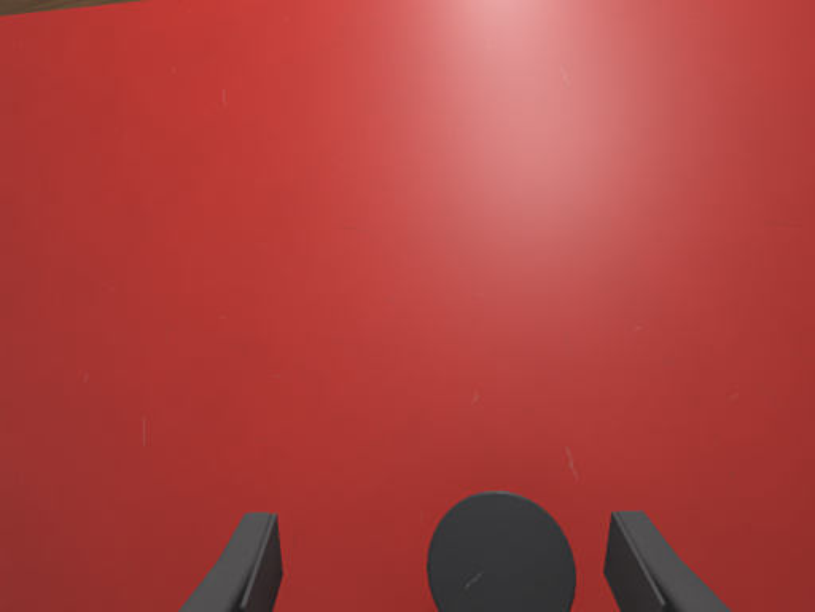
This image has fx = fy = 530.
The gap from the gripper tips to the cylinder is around 0.048 metres.
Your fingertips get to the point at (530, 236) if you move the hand 0.064 metres right, 0.057 metres up and 0.188 metres forward.
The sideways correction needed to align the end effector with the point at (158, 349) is 0.171 metres left.
